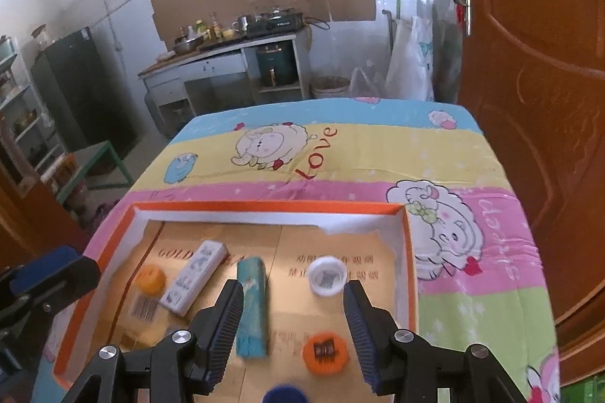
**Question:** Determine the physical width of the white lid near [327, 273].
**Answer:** about 1.2 in

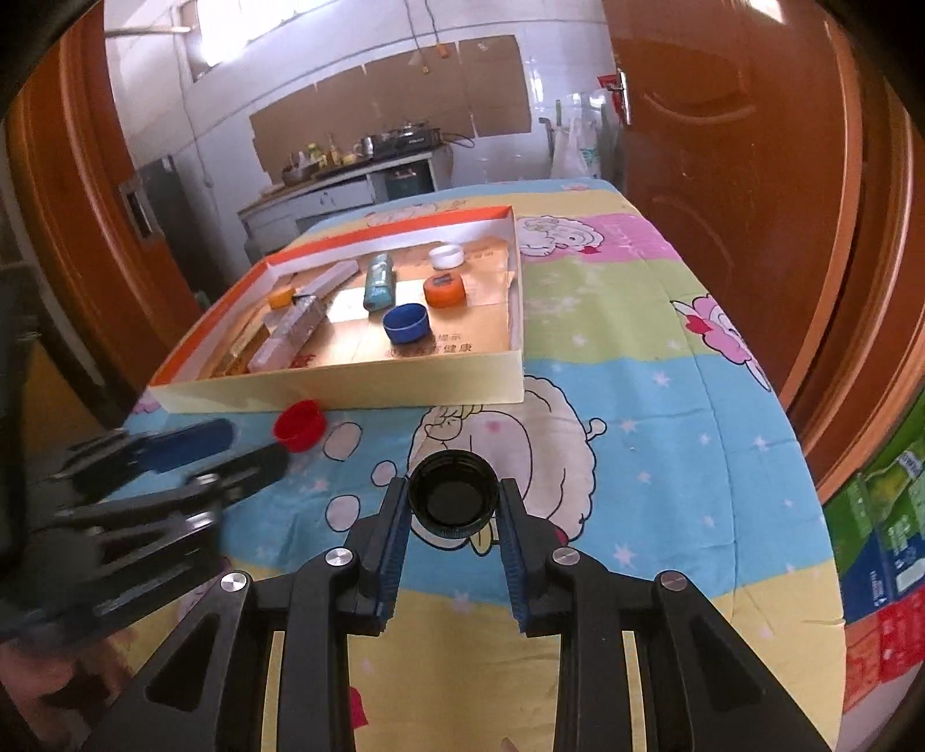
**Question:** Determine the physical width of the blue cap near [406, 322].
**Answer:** about 1.2 in

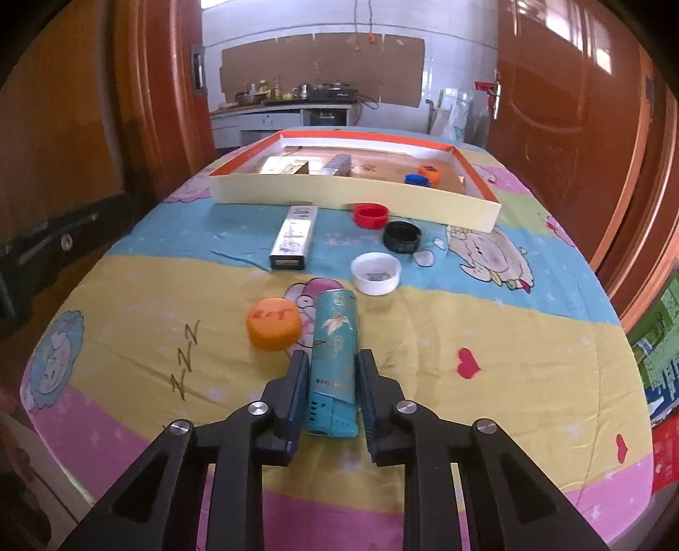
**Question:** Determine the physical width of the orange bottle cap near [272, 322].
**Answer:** about 1.1 in

